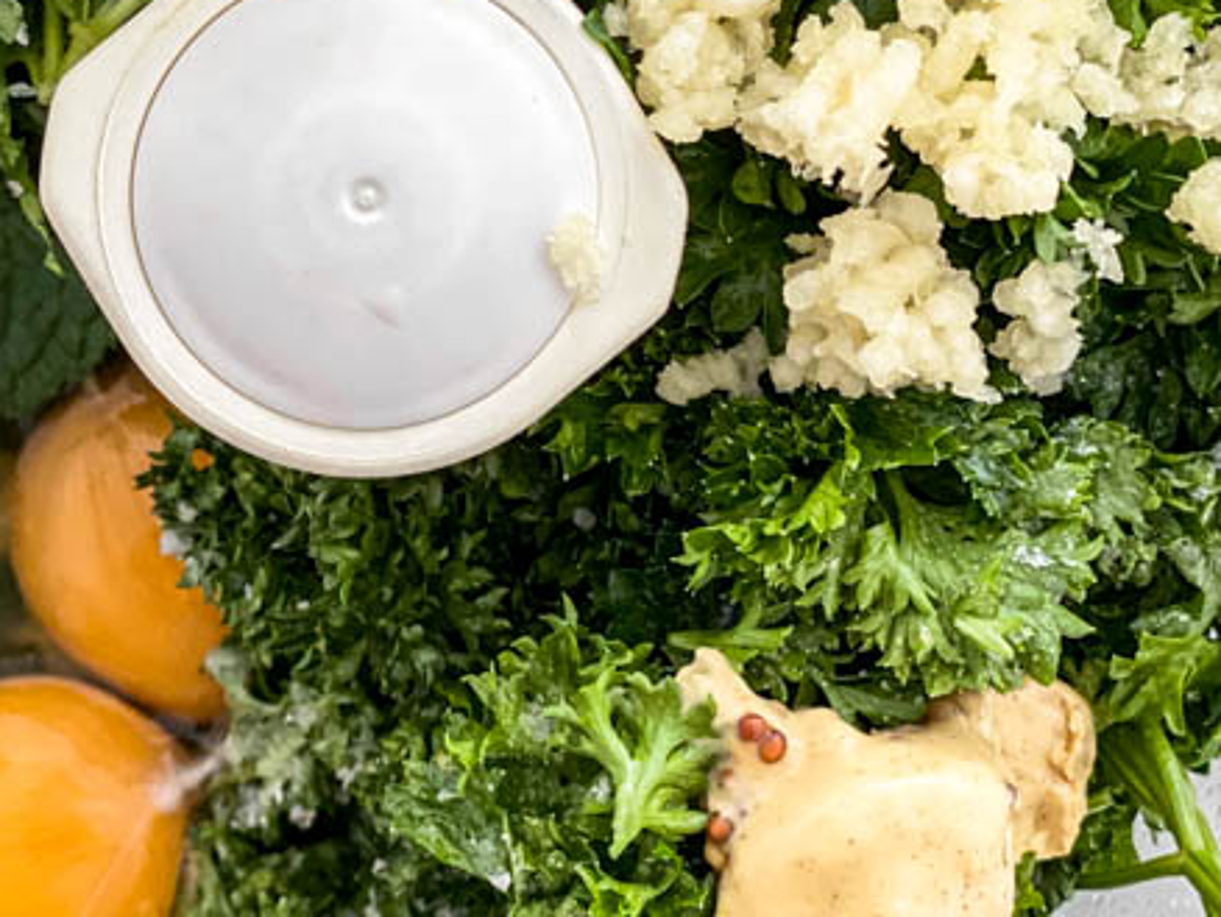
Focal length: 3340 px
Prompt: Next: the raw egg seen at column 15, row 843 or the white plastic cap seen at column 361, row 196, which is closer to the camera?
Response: white plastic cap

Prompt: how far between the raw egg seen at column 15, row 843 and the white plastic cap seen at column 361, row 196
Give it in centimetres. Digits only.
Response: 10.0

